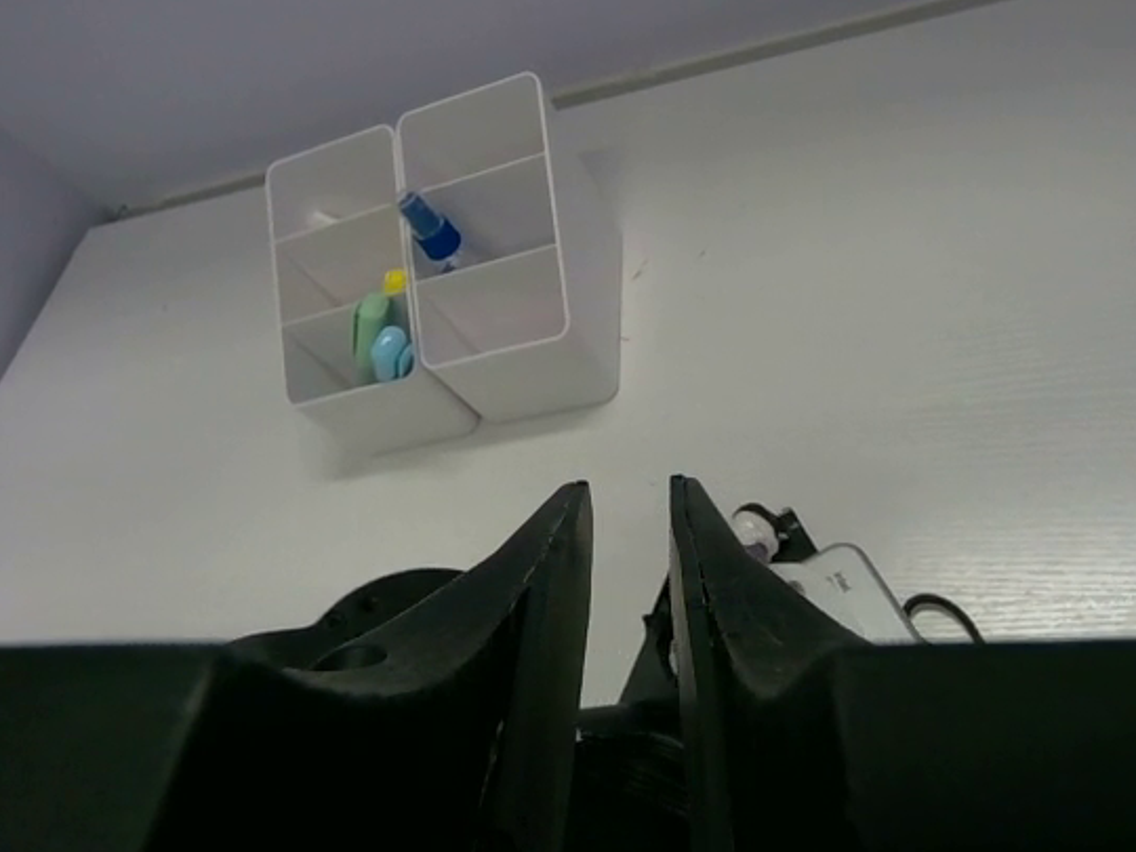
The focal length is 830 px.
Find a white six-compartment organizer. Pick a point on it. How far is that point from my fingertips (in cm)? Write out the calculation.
Where the fingertips would meet: pixel (629, 498), depth ≈ 14.9 cm
White six-compartment organizer: pixel (550, 259), depth ≈ 46.2 cm
Forward = object depth - fingertip depth = 46.2 - 14.9 = 31.3 cm
Right of the fingertips ≈ -5.5 cm
Down from the fingertips ≈ -9.2 cm
Total distance = √(forward² + right² + down²) = √(31.3² + (-5.5)² + (-9.2)²) = 33.1 cm
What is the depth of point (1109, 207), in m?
0.45
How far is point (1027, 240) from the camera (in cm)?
46.0
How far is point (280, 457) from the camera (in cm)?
57.9
